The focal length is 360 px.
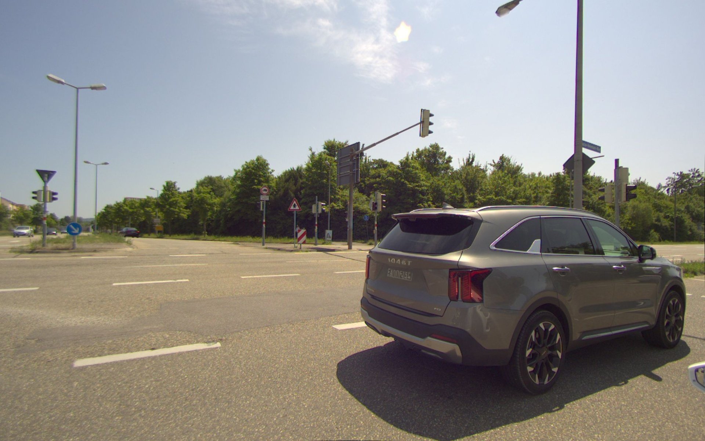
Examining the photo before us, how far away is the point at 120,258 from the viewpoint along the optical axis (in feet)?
43.5

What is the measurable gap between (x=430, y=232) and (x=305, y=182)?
40.8m

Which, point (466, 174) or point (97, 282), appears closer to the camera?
point (97, 282)

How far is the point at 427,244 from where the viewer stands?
9.56 feet

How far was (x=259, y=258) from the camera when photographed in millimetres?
14341

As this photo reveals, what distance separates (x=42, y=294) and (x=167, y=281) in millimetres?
2312

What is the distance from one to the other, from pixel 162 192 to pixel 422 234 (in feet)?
180

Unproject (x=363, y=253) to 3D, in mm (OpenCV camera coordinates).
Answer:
(71, 252, 3104)

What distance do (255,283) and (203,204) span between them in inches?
1475

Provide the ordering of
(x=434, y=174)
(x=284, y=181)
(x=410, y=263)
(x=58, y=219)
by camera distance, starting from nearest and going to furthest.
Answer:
(x=410, y=263) < (x=58, y=219) < (x=434, y=174) < (x=284, y=181)

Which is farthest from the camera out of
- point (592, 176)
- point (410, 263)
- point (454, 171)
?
point (592, 176)

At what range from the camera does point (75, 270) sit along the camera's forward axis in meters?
9.88

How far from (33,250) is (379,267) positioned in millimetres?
18765

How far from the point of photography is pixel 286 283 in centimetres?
857

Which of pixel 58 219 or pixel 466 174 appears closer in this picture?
pixel 58 219

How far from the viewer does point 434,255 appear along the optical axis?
113 inches

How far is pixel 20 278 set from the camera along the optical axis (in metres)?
8.58

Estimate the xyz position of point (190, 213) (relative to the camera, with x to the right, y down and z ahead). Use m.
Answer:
(-28.61, -1.55, 62.82)

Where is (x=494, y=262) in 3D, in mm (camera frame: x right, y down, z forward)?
(1200, 323, 3121)

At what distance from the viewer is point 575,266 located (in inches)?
143

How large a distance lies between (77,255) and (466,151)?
152 ft

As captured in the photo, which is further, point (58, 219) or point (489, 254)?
point (58, 219)

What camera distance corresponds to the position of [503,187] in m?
40.9
